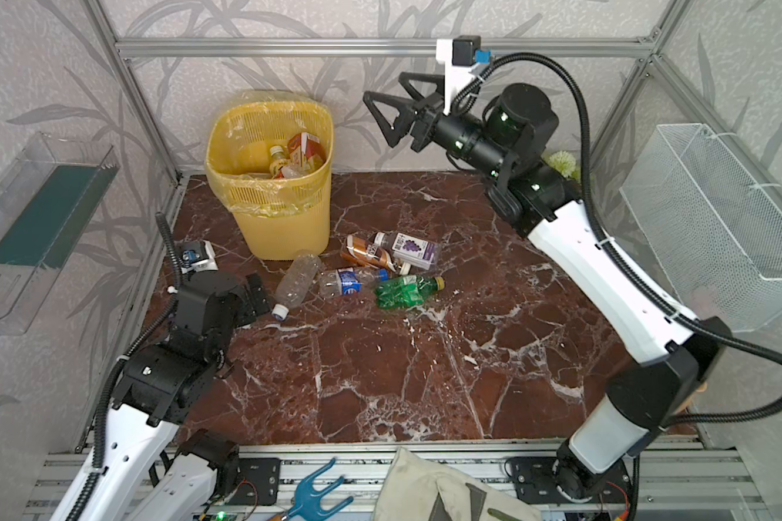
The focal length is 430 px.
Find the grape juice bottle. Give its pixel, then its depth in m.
(422, 254), 1.014 m
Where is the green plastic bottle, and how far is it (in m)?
(405, 292), 0.964 m
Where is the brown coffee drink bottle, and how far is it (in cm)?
(359, 252), 99.9 cm
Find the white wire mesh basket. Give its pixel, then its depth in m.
(738, 262), 0.633 m
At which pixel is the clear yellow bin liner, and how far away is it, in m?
(272, 149), 1.014 m
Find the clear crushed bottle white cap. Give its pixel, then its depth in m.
(298, 283), 0.951 m
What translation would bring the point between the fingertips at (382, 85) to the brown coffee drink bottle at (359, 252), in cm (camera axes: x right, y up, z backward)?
-3.4, -27.0, -39.4
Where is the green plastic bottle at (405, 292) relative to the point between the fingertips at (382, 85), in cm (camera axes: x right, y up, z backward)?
6.7, -35.6, -35.9
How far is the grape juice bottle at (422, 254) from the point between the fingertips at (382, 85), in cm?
50.7
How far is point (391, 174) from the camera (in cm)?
123.1
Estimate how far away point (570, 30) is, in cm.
95.5
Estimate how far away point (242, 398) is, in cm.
84.6
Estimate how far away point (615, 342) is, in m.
0.916
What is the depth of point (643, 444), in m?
0.565
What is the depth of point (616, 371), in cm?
87.8
